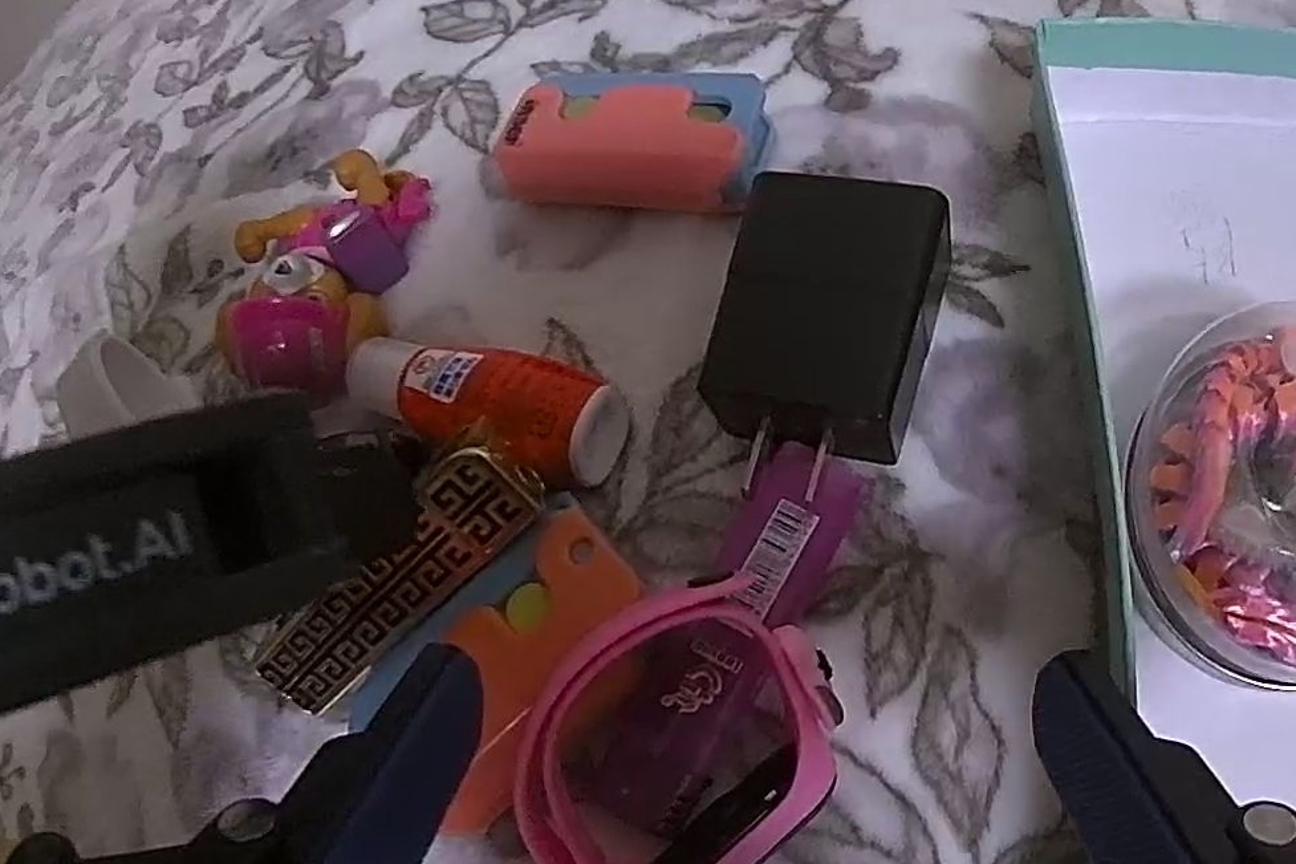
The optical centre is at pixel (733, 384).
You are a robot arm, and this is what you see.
**Give the 3D coordinates of the black adapter relative to the camera origin, in millimeters, with the axis convention x right, y down, z forward.**
(15, -22, 153)

